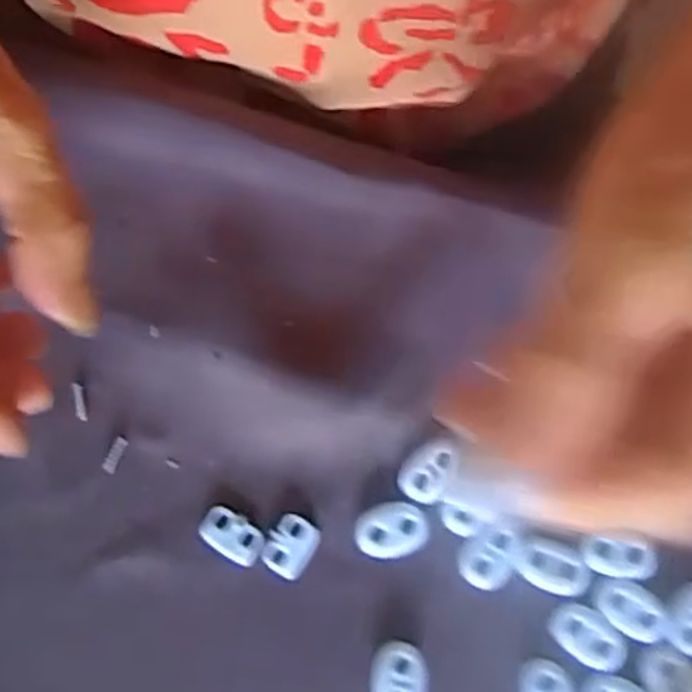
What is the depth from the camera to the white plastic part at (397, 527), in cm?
28.2
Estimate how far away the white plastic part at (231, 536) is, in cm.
28.0
